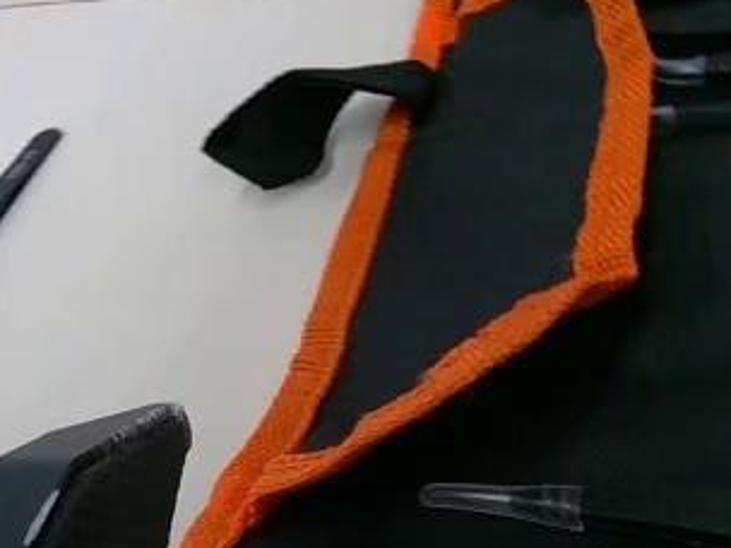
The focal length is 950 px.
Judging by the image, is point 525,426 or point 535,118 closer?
point 525,426

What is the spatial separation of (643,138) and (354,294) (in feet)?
0.196

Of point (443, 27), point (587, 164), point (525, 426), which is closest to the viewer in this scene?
point (525, 426)

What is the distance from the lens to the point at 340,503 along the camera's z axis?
0.465 ft

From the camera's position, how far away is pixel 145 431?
0.091m

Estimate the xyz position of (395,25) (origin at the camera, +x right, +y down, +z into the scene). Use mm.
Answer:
(8, -65, 255)

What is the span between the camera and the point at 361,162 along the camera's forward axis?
213mm

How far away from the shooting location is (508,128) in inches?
7.68

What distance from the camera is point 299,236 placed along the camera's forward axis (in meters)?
0.202

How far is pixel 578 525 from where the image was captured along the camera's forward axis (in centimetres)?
12.6

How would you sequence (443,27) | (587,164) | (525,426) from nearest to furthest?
(525,426) < (587,164) < (443,27)

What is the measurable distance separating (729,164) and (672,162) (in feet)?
0.034

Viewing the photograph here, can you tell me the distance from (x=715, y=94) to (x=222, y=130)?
104 mm

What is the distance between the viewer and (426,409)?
139mm

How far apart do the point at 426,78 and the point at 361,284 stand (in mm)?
58

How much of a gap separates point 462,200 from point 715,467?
0.254 feet

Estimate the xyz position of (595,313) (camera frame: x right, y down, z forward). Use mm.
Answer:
(37, 6, 150)

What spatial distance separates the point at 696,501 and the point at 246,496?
0.219ft

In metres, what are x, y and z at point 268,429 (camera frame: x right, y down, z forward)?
(-0.016, 0.026, 0.158)

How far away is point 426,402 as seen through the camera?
0.455 ft

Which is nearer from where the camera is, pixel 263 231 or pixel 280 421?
pixel 280 421

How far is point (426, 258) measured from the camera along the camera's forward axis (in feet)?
0.584

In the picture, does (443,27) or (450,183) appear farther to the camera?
(443,27)
